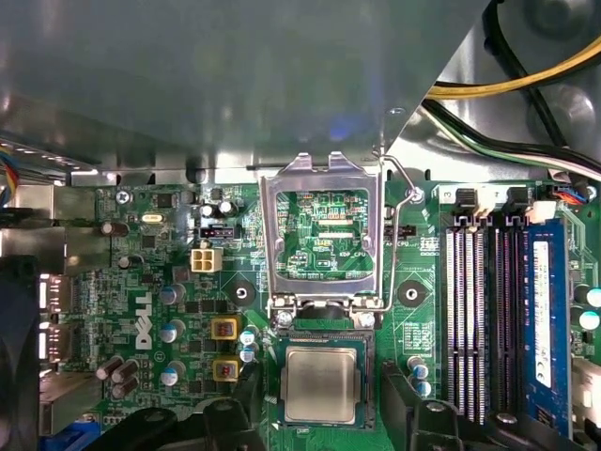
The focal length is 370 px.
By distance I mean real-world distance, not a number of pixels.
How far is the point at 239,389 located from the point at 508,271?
117 mm

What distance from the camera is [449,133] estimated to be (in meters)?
0.155

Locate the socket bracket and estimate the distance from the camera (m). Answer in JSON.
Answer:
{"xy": [324, 235], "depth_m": 0.166}

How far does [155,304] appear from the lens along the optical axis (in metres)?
0.172

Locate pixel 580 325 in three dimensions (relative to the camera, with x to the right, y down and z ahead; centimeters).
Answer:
(11.4, 3.9, 14.9)

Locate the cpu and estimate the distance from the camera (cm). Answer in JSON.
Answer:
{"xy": [320, 383], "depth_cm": 15.9}

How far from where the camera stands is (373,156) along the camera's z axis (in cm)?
15.5

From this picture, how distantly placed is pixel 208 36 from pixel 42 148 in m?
0.111

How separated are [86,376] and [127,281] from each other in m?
0.045

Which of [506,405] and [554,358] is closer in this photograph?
[554,358]

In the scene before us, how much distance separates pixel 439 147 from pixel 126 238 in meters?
0.152

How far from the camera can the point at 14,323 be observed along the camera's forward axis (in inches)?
4.57

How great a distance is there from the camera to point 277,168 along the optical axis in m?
0.174

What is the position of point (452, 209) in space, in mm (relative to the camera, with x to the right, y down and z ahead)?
(66, -9, 161)

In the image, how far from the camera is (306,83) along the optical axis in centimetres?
8.1

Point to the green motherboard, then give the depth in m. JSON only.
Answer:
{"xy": [150, 283], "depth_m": 0.172}

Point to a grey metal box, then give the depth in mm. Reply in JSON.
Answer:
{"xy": [235, 76], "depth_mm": 78}

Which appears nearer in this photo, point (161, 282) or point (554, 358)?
point (554, 358)

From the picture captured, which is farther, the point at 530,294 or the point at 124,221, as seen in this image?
the point at 124,221

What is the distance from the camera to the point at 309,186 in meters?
0.146

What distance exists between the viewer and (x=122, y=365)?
0.165 metres
